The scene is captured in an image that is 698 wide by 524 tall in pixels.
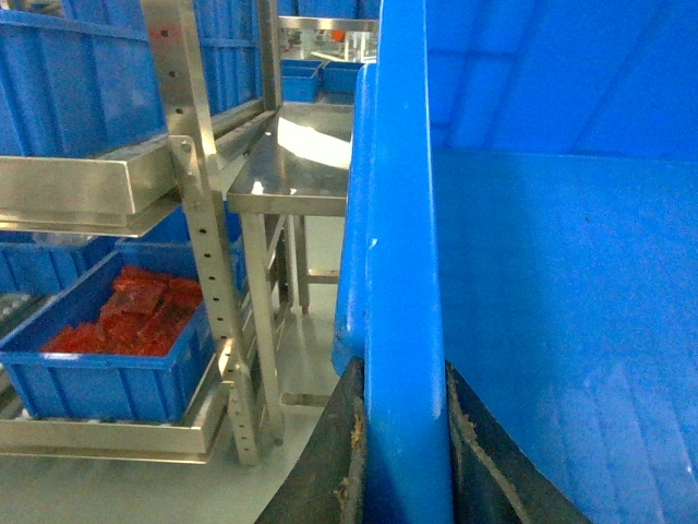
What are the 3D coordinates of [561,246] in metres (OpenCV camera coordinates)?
(0.128, -0.016, 0.279)

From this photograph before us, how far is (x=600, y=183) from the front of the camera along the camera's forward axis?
0.302 metres

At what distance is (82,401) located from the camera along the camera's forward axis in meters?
0.859

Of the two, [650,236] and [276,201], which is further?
[276,201]

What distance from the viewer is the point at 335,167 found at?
2.951 feet

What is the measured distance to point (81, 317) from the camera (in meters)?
1.050

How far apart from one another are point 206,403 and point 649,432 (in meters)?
0.871

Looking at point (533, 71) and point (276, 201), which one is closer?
point (533, 71)

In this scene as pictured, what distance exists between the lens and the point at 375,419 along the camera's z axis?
77mm

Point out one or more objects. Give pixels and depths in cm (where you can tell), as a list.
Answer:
- steel shelf rack [207,218]: 73.2 cm
- steel table [295,164]

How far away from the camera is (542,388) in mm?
240

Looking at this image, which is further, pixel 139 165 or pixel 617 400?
pixel 139 165

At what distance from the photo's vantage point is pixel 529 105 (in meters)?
0.274

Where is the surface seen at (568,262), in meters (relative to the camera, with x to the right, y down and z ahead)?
(0.130, -0.006, 0.274)

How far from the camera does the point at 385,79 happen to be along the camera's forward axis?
0.123 meters

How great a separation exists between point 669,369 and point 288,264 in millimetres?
1359

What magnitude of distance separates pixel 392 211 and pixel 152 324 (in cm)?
110.3

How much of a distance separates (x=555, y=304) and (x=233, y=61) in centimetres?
99.7
